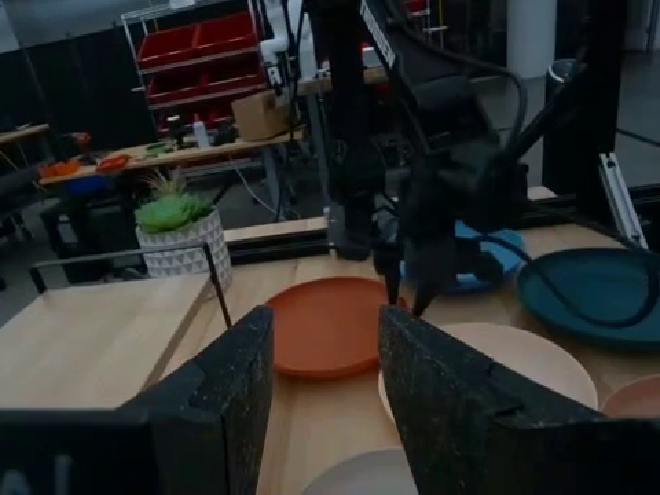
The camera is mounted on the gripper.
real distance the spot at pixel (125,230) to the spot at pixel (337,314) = 242.4 centimetres
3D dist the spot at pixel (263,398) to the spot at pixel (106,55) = 404.9 centimetres
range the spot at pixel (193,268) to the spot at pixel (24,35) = 425.1 centimetres
